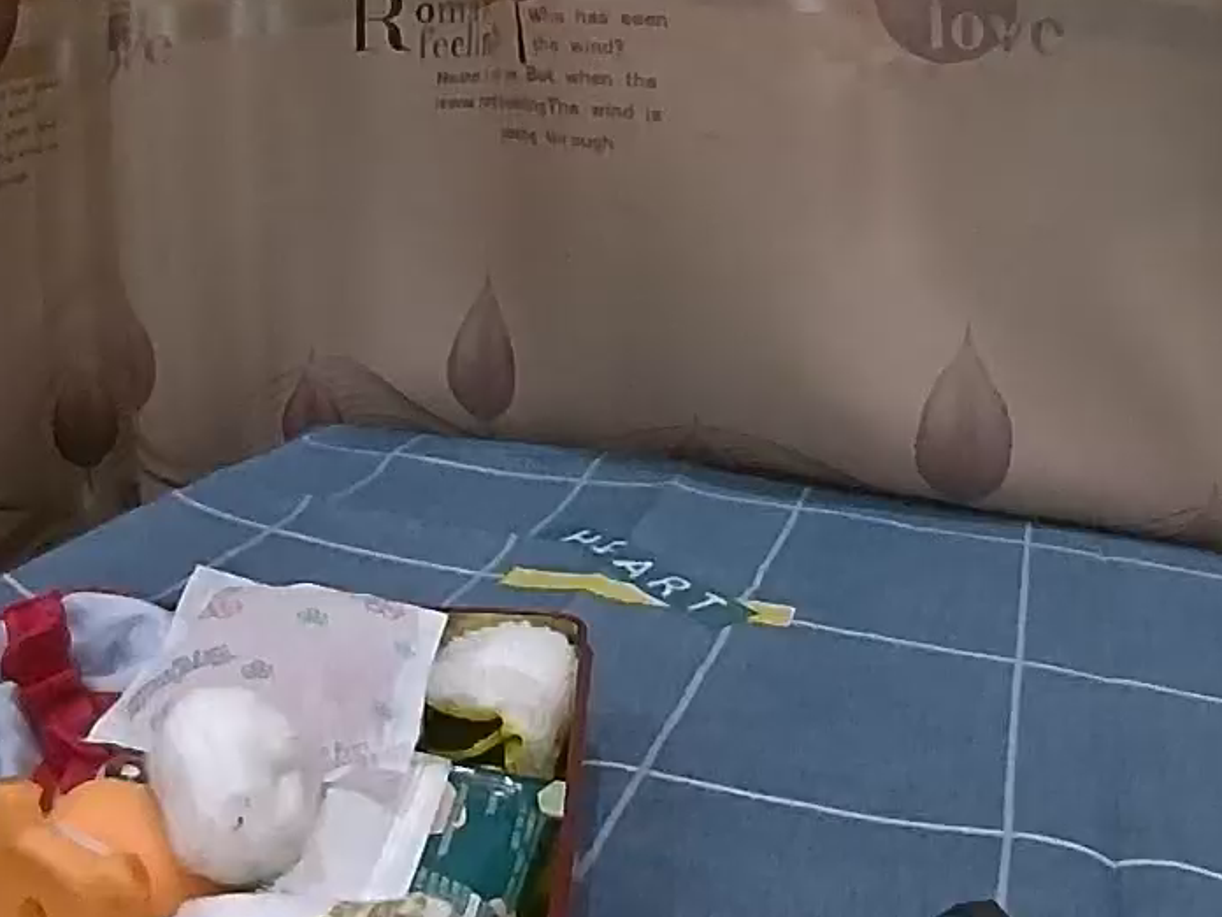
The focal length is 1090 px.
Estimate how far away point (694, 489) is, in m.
0.593
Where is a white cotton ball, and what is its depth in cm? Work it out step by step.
Location: (227, 772)
Edge pixels: (162, 813), (305, 757)
Apparent span = sqrt((305 - 162)^2 + (813 - 757)^2) = 154 px
Real span: about 3.4 cm
Depth = focal length * real span / apparent span = 1090 * 3.4 / 154 = 24.1 cm
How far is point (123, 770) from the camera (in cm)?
26.5
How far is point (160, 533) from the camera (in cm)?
56.0
